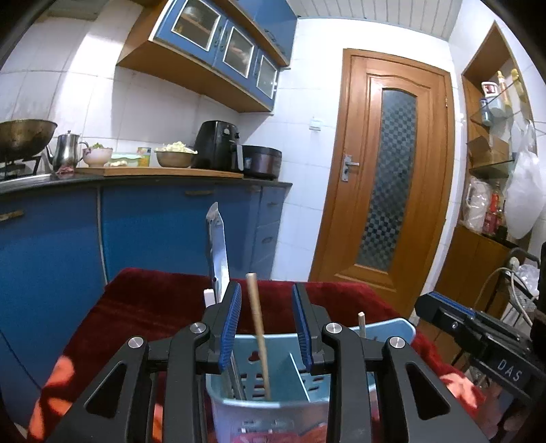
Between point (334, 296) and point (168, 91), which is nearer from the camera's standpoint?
point (334, 296)

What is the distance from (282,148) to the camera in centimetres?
142.7

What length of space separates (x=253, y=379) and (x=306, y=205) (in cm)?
135.6

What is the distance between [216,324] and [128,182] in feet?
1.660

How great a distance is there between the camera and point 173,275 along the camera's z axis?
1.283 feet

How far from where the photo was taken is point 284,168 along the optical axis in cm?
145.2

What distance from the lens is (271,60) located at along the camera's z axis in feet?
3.704

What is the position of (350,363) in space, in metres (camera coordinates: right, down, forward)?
(0.028, 0.044, 0.058)

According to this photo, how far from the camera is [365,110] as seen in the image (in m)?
1.136

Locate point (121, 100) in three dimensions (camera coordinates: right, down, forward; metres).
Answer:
(-0.690, -0.626, 0.658)

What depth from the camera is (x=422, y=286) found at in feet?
3.821

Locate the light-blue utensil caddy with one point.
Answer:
(273, 409)

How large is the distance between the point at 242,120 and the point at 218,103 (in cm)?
28.4

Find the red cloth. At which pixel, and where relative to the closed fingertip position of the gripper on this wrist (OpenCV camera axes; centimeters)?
(154, 307), offset (-18.1, 8.2, 15.5)

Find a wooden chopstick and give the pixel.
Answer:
(258, 327)

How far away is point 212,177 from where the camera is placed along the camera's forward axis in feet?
2.359

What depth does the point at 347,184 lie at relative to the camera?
1.299m

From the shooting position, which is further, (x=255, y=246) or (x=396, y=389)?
(x=255, y=246)

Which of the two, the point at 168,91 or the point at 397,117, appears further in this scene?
the point at 397,117

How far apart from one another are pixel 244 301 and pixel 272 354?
21.5cm
